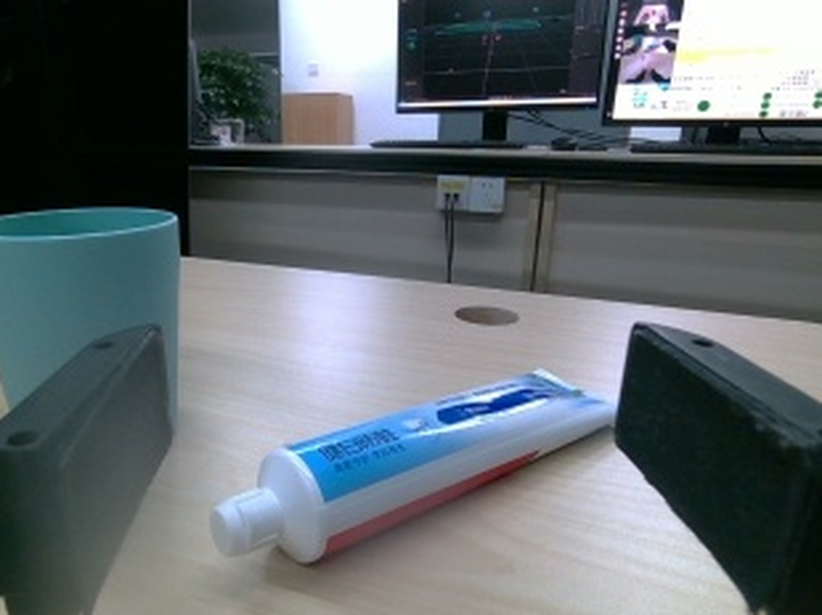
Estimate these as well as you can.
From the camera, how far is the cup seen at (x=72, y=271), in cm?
21.0 cm

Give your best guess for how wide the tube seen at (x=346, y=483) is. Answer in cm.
3.4 cm

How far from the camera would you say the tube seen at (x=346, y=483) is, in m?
0.183 m

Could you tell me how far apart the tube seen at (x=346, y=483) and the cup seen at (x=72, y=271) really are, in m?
0.125 m

